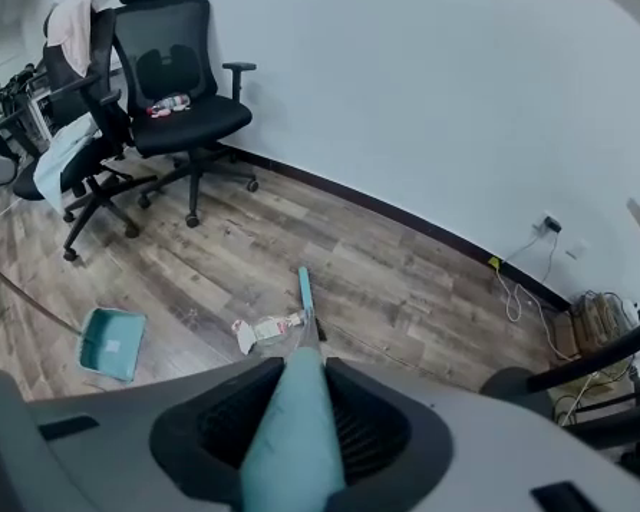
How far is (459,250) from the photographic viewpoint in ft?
3.55

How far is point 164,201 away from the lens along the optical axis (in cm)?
103.9

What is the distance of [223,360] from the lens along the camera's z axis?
2.086ft

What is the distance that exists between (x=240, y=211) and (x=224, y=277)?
0.39m

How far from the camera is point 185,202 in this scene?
1.05 meters

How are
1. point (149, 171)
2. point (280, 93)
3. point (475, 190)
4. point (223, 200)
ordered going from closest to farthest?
point (475, 190) < point (280, 93) < point (223, 200) < point (149, 171)

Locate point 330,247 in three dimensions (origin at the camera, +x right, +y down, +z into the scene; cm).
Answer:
(4.9, -3.9, 98.7)

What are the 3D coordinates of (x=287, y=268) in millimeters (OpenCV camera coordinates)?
(-133, 54, 887)

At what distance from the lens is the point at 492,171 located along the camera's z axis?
0.75m

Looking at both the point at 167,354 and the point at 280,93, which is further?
the point at 280,93

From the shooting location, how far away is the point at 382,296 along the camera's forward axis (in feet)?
2.84

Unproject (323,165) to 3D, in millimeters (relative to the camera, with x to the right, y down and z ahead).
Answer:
(22, -493, 1132)

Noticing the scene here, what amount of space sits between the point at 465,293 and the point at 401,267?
0.35 meters

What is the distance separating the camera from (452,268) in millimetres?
1010

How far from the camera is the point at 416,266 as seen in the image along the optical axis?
0.99m

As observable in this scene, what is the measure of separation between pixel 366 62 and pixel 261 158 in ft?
2.69

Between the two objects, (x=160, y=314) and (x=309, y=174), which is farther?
(x=309, y=174)

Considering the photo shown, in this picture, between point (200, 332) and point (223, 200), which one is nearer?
point (200, 332)

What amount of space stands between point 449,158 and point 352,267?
63.6 cm

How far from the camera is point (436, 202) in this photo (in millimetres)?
981

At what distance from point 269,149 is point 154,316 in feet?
3.51

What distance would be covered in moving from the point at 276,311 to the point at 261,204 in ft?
1.99

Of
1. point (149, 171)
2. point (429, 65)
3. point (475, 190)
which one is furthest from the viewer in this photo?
point (149, 171)
